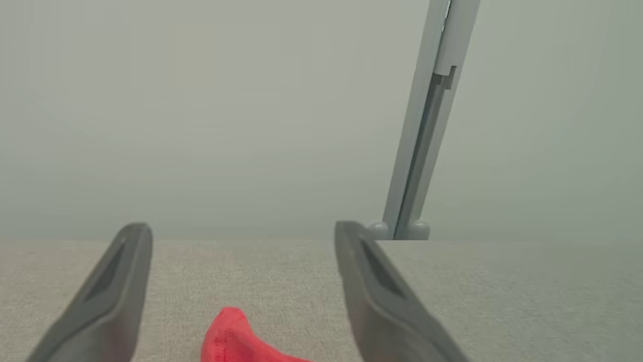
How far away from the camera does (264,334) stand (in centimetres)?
32.2

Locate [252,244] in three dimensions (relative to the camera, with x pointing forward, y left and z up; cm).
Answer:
(45.0, 6.7, -6.4)

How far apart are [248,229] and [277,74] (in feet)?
0.84

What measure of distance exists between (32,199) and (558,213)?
900 millimetres

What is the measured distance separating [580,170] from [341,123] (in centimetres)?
44.7

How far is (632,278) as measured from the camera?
0.48m

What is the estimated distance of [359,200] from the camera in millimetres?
790

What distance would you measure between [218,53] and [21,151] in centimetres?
31.8

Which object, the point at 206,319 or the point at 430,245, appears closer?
the point at 206,319

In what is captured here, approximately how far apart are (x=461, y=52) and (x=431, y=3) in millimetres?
90

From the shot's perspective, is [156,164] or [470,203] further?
[470,203]

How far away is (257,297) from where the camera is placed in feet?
1.19

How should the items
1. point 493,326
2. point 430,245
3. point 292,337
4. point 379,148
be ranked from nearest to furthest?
point 292,337, point 493,326, point 430,245, point 379,148

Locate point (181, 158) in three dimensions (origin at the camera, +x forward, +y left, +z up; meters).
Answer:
(0.678, 0.210, 0.034)

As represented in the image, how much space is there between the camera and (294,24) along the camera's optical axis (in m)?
0.65

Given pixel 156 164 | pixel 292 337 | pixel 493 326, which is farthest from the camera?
pixel 156 164

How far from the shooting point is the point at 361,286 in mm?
87

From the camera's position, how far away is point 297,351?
1.016 ft

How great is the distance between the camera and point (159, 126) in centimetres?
65.1

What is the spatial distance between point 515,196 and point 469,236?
0.10m

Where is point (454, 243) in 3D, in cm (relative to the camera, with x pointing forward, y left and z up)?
(51.0, -13.9, -6.7)

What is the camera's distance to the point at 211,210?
2.376 ft
